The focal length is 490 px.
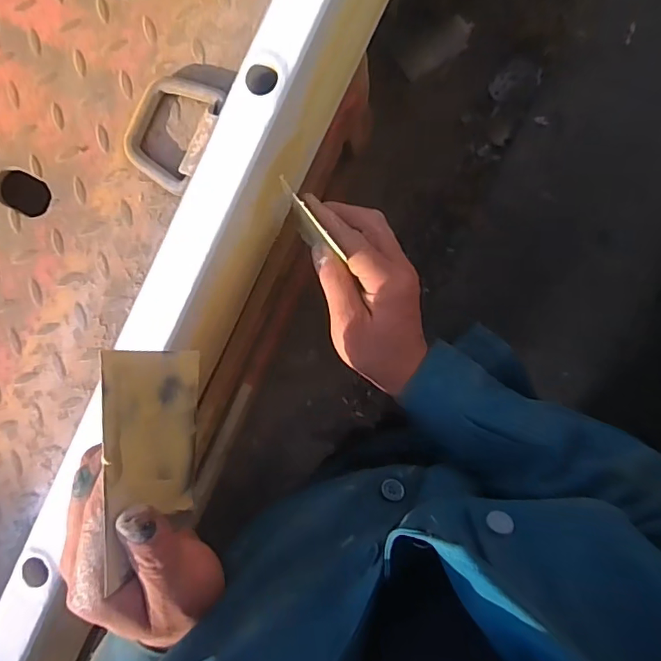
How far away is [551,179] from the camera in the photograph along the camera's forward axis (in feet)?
4.410

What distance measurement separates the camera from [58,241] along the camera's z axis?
1.370 ft

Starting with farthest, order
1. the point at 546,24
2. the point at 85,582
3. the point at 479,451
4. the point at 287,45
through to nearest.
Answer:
the point at 546,24, the point at 479,451, the point at 287,45, the point at 85,582

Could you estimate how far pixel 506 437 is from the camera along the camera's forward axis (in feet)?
1.243

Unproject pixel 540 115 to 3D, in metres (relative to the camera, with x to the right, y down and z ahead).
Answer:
(0.584, -0.596, 1.364)

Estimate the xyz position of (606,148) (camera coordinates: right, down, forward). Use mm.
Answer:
(749, -494, 1334)

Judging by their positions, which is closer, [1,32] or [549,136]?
[1,32]

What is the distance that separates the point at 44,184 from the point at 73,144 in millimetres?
43

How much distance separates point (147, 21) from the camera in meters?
0.401

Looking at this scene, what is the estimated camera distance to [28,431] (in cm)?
43.5

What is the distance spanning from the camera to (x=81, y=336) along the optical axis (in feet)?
1.370

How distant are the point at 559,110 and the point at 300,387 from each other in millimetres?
1095

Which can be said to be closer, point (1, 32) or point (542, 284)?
point (1, 32)

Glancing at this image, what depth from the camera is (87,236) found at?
41.2cm

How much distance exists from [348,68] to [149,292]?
0.251 m

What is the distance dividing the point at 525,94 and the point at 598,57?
0.222 m

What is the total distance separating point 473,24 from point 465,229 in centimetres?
57.6

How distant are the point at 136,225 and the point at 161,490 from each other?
0.744 feet

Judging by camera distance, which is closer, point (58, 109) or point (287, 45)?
point (287, 45)

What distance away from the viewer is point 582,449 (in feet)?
1.224

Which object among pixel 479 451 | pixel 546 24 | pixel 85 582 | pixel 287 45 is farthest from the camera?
pixel 546 24

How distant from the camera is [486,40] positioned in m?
1.402

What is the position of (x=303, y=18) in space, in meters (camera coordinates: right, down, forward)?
(-0.019, -0.211, 0.332)
